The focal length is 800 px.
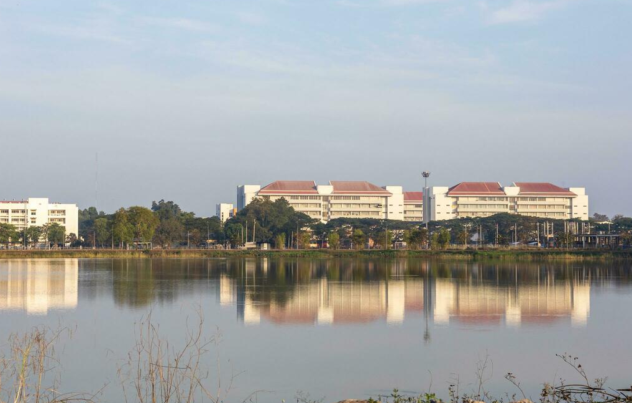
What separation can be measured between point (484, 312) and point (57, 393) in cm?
1848

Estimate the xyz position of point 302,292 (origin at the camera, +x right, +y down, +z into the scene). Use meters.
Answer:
(-0.62, 4.24, 37.69)

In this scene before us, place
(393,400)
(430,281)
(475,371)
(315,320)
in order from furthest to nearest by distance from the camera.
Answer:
(430,281)
(315,320)
(475,371)
(393,400)

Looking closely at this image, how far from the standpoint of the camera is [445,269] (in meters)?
62.5

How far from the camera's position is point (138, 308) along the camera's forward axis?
28265mm

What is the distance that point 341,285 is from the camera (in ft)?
143

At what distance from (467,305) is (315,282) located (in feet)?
50.6

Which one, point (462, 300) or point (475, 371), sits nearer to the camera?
point (475, 371)

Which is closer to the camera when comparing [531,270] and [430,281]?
[430,281]

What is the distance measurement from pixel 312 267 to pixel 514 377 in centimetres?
5139

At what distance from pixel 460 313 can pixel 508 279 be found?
855 inches

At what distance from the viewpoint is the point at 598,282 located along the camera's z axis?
47754 millimetres

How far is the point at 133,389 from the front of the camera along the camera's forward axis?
1403cm

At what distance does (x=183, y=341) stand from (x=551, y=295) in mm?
21898

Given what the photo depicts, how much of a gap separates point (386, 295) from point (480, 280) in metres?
13.7

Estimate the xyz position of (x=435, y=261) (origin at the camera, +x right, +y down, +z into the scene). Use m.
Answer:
(11.73, 5.95, 80.16)

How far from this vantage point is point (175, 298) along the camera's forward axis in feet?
106

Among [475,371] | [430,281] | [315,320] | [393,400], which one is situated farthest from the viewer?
[430,281]

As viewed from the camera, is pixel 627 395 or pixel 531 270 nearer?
pixel 627 395

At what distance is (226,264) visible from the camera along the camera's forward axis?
70.1 meters

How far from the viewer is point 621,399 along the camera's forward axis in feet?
36.9

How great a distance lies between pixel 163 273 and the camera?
173 feet

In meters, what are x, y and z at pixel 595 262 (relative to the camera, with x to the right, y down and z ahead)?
(27.39, 6.04, 80.63)
